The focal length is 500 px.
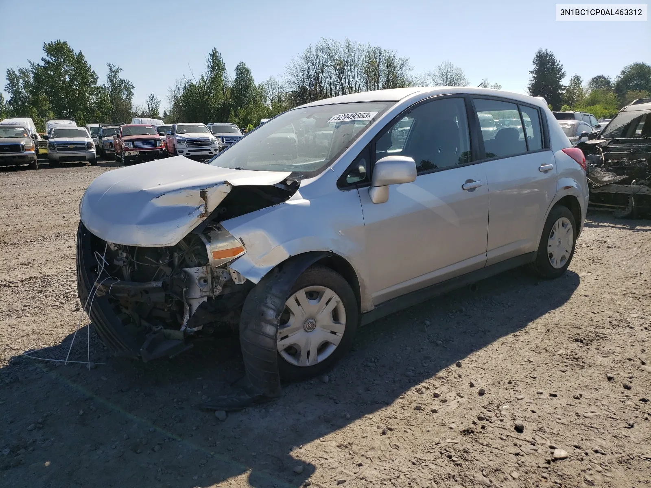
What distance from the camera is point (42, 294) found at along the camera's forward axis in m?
4.95

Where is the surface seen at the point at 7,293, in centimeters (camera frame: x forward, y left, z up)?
(495, 316, -49)

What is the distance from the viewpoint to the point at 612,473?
2398 mm

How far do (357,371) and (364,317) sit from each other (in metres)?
0.38

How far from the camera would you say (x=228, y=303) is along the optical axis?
3.05 meters

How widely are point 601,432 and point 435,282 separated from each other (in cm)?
158

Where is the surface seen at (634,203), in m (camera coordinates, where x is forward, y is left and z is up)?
(8.39, -5.22, 0.68)

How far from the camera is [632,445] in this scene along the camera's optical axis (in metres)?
2.60

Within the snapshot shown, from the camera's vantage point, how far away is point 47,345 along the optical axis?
3918 millimetres

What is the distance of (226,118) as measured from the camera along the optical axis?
173 ft

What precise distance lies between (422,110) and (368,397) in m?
2.23

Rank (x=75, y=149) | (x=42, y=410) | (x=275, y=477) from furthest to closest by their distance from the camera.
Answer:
(x=75, y=149) > (x=42, y=410) > (x=275, y=477)

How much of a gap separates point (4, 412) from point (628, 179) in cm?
948

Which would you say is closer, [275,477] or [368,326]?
[275,477]

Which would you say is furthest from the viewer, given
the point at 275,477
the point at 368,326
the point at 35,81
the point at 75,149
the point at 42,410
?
the point at 35,81

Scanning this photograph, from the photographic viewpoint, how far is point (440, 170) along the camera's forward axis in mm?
3924

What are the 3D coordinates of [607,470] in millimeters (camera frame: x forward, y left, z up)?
(2414, -1369, -1101)

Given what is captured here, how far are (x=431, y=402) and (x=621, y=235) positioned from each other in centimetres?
577

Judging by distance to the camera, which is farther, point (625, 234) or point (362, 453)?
point (625, 234)

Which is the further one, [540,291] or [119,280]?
[540,291]

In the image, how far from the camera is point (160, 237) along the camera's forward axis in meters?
2.83

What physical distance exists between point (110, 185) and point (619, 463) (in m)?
3.43

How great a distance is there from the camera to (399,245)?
3.58 metres
